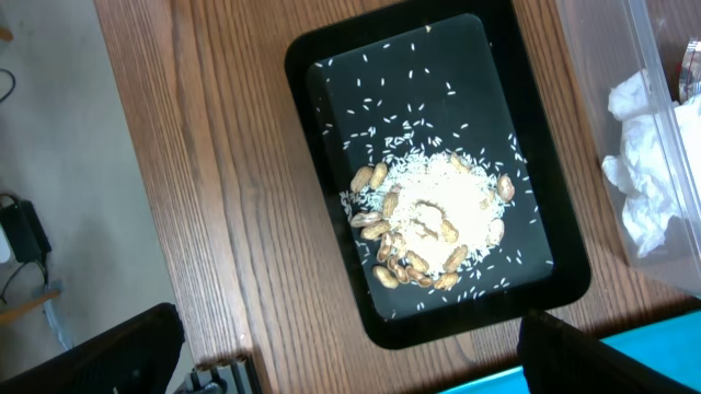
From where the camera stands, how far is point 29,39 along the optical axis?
1170 mm

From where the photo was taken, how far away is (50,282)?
3.923 feet

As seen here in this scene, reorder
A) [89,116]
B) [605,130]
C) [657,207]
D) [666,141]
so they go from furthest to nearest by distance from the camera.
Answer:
[89,116]
[605,130]
[657,207]
[666,141]

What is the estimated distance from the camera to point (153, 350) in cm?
8.3

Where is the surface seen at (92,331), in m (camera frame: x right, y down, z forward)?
(-0.869, 0.446, 1.182)

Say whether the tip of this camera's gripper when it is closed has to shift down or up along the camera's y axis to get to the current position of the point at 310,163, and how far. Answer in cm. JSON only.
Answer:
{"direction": "up", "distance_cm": 6.6}

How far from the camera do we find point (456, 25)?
1.040ft

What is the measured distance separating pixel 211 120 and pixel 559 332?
33.0 centimetres

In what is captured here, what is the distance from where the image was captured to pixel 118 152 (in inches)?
45.46

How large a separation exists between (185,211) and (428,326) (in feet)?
0.826

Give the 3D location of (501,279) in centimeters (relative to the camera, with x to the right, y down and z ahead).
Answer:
(13.6, 7.4, 32.2)

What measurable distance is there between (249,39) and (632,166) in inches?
13.63

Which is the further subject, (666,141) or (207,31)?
(207,31)

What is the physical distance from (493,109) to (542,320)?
267 mm

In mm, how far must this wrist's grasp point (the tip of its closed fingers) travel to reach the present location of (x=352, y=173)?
238

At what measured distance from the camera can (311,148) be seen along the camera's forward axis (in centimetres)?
31.5

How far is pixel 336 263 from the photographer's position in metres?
0.333

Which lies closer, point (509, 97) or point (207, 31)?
point (509, 97)

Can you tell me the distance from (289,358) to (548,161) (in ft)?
0.956

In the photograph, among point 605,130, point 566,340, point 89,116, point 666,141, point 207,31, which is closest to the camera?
point 566,340

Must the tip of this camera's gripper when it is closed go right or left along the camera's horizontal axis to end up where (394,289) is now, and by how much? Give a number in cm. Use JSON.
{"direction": "right", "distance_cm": 4.1}

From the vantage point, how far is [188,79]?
336 mm

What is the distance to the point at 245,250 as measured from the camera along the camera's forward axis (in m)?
0.338

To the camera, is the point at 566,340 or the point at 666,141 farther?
the point at 666,141

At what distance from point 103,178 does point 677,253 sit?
4.579 feet

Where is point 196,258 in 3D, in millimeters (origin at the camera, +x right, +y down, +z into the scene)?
(-149, 58, 342)

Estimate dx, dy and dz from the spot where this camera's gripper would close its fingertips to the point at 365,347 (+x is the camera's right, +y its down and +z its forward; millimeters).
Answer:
(14, 107, 238)
